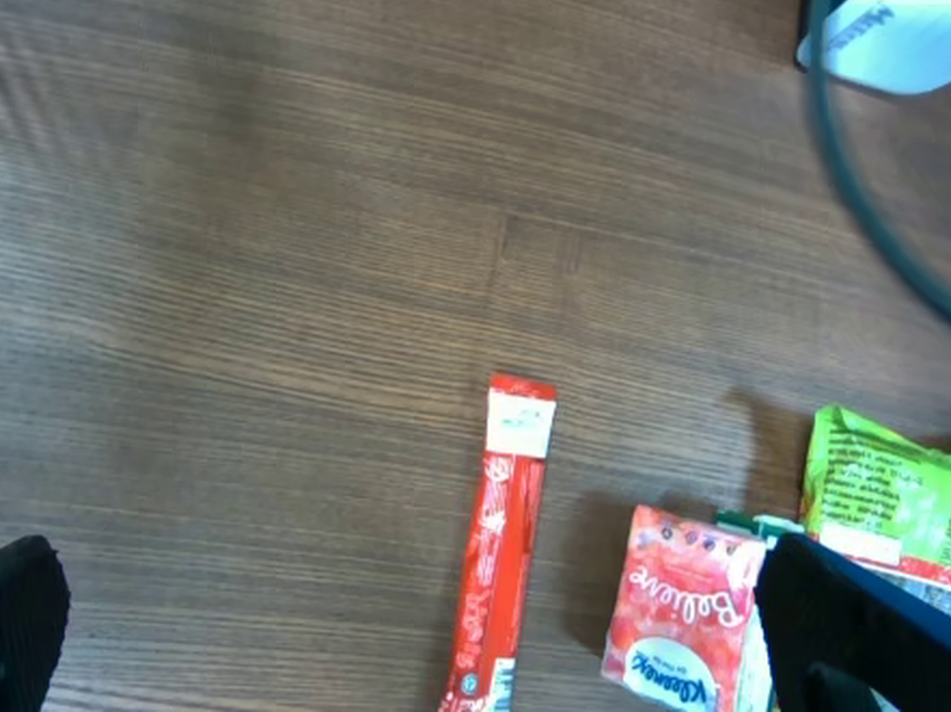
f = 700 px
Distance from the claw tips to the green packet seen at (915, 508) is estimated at 32 cm.
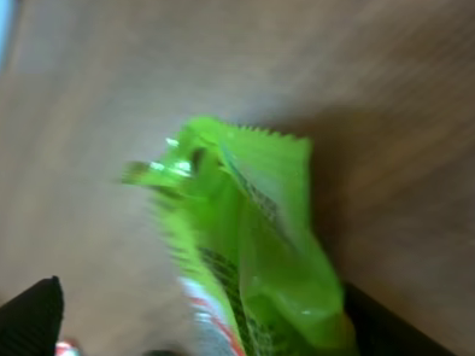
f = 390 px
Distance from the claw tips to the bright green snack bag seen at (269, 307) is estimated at 2 cm.
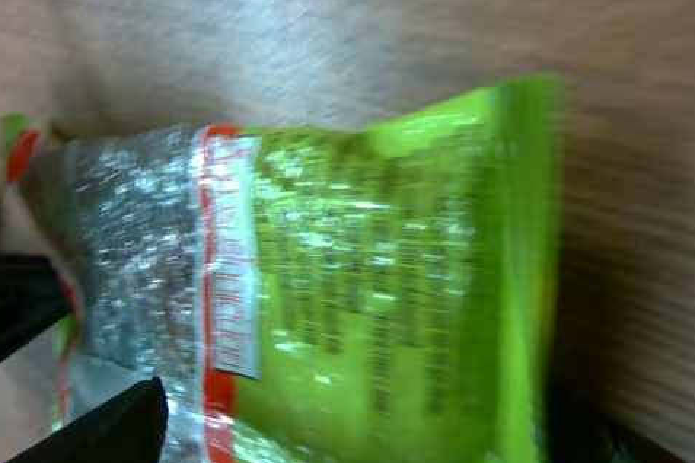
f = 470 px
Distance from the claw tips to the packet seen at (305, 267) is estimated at 3 cm.
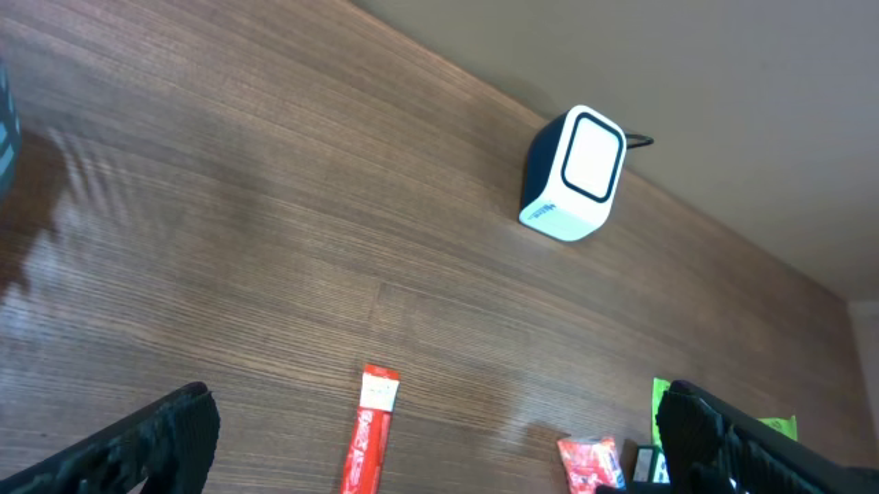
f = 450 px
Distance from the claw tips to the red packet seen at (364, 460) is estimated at 29 cm.
